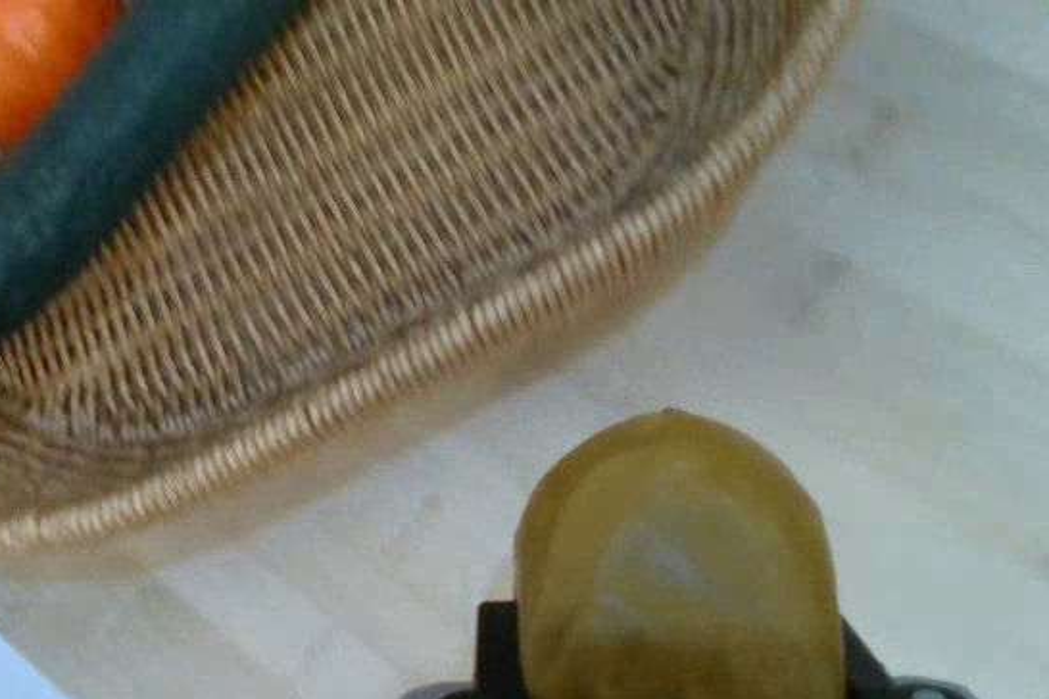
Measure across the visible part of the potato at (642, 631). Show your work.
Real size ≈ 4.1 cm
Endpoints: (520, 638), (838, 620)
Size in pixels = √((838 − 520)² + (638 − 620)²) = 319 px
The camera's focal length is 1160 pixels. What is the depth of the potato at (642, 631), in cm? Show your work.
Distance = focal length × real size / size in pixels = 1160 × 4.1 / 319 = 14.9 cm
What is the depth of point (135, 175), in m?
0.334
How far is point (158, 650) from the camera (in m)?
0.341
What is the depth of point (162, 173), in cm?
34.7
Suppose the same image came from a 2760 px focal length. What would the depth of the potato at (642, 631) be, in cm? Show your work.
Distance = focal length × real size / size in pixels = 2760 × 4.1 / 319 = 35.5 cm
